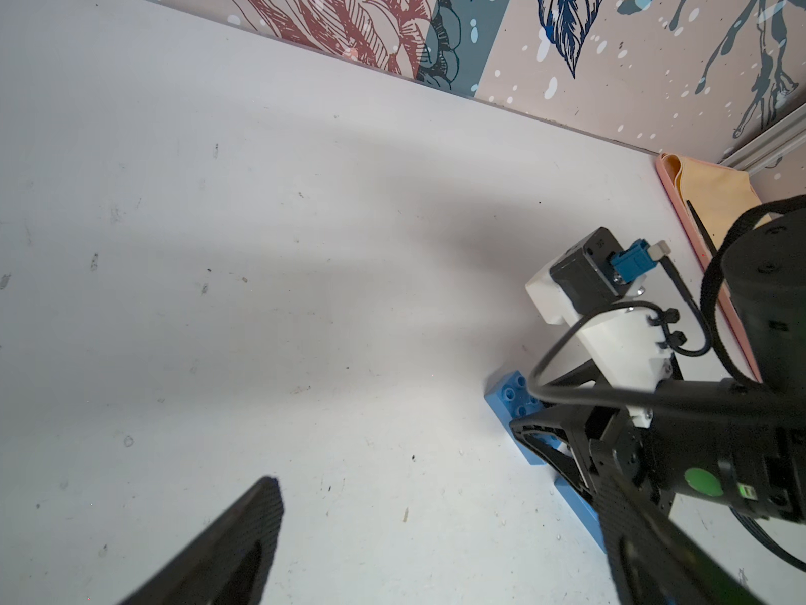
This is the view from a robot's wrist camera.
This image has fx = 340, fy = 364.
<question>please estimate depth for the blue brick at (510, 400)
Use cm.</question>
<answer>25.5</answer>
<question>gripper has to go right for the blue brick at (510, 400)? Yes or no?</question>
<answer>yes</answer>
